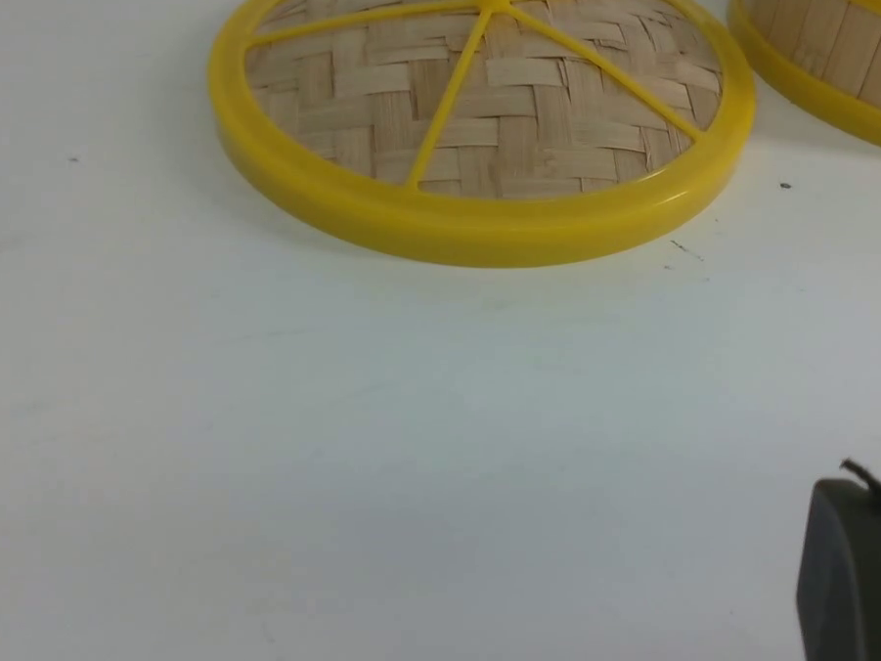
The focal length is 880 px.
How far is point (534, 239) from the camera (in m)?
0.30
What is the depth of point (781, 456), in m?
0.26
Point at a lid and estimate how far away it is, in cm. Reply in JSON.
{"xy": [484, 110], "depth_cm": 32.3}
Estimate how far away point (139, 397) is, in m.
0.25
